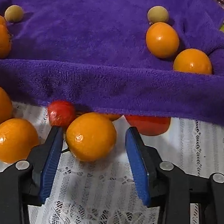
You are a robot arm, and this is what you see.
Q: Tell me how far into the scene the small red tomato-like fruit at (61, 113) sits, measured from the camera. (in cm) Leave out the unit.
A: 12.4
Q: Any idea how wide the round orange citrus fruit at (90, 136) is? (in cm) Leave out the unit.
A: 3.2
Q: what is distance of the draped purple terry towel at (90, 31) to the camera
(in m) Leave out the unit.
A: 0.203
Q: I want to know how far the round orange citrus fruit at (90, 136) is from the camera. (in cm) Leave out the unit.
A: 10.7
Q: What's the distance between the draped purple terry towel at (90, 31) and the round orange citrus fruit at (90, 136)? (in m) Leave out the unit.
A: 0.133
